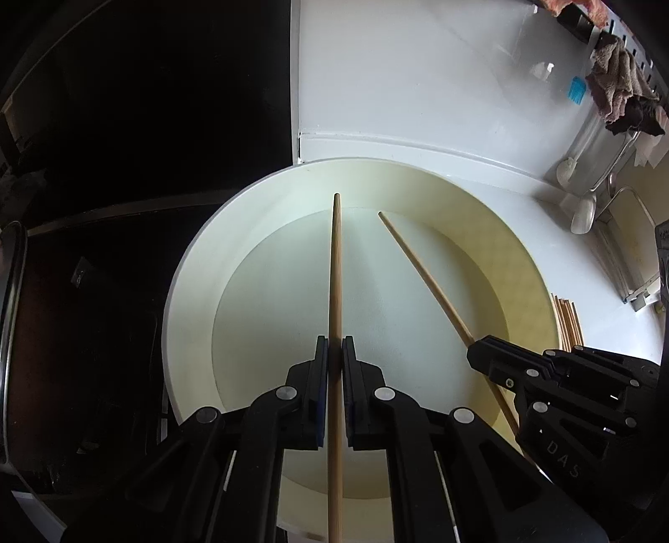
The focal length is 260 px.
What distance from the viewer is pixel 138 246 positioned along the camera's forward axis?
0.247 m

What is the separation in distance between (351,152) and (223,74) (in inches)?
8.10

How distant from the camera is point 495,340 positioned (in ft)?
0.419

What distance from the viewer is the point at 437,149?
321 millimetres

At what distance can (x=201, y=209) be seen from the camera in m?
0.278

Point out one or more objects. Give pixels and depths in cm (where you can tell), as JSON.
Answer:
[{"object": "large round cream basin", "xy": [188, 267], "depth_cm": 15.4}, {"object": "brown cloth", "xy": [618, 84]}, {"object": "wire rack", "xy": [627, 250]}, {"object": "wooden chopstick", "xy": [335, 272], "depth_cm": 15.6}]

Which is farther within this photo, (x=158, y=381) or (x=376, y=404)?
(x=158, y=381)

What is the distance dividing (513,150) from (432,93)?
0.583 feet

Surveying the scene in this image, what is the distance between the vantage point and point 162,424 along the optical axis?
0.160 meters

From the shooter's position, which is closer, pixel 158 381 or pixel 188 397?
pixel 188 397

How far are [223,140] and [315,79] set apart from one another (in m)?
0.133

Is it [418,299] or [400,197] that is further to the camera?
[400,197]

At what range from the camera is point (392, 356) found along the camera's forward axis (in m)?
0.187

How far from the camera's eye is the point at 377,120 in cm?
29.0

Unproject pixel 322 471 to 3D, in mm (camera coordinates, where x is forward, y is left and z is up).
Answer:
(141, 8, -132)

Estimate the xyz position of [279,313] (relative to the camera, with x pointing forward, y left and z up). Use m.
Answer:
(0.197, 0.043, -0.026)

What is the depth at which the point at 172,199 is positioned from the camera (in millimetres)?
277

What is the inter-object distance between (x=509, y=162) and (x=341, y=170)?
324 millimetres
